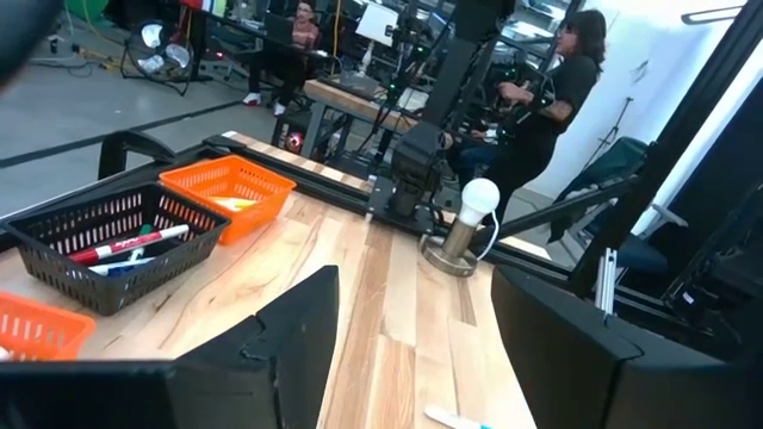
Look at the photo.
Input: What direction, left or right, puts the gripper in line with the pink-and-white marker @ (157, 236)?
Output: Left, I think.
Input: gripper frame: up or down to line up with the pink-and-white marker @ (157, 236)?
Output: Shift down.
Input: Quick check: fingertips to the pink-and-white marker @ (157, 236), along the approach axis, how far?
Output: 28.1 cm.
